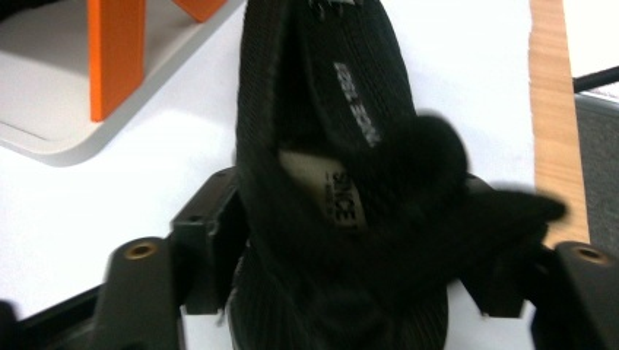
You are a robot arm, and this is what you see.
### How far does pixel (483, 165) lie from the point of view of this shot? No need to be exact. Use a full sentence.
In camera coordinates, pixel (483, 165) has a depth of 0.18 m.

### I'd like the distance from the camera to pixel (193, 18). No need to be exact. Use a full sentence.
The image puts pixel (193, 18) at a depth of 0.23 m.

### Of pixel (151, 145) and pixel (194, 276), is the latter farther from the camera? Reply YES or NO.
NO.

